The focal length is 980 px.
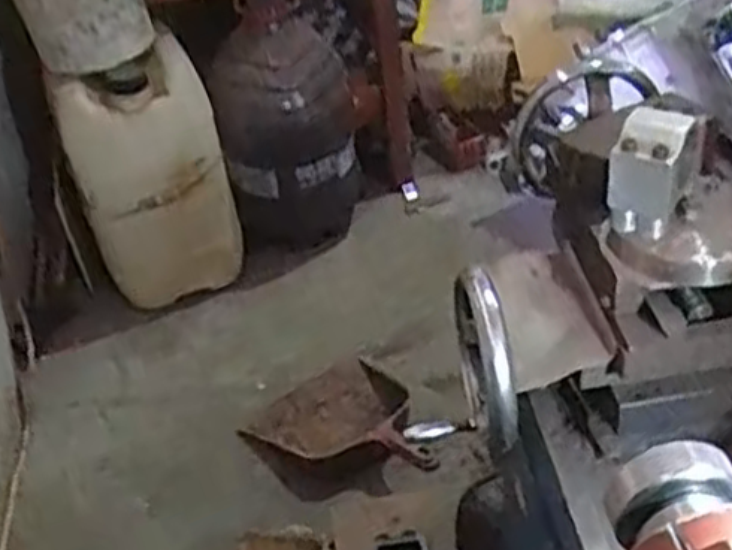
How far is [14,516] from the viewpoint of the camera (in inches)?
57.23

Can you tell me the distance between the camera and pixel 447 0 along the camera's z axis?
236.0 centimetres

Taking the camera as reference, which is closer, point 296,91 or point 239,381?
point 239,381

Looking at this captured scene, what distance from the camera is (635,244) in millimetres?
648

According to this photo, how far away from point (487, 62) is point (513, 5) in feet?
0.601

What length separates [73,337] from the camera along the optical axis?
2.066 m

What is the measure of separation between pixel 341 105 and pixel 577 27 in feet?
2.519

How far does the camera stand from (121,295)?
1.950m

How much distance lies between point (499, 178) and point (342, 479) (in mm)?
742

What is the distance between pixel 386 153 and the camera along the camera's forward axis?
2315 millimetres

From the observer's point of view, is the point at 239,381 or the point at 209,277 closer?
the point at 239,381

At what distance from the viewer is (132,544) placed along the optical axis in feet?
4.559

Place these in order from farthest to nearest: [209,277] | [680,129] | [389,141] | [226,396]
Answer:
[389,141] → [209,277] → [226,396] → [680,129]

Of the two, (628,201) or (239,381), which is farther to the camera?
(239,381)

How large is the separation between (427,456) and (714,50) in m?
0.889

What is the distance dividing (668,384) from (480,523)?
1.513 feet

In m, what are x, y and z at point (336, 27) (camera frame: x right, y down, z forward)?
(-0.062, -0.541, 2.183)

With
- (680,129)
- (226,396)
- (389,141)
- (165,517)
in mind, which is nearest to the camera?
(680,129)

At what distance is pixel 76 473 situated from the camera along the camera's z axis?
1550 mm

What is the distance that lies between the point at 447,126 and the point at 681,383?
159.4 cm

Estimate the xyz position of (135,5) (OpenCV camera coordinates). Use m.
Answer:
(-0.364, -0.427, 1.609)

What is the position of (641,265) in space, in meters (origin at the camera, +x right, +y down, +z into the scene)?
(0.186, -0.007, 0.652)

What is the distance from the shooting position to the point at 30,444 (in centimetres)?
160.2
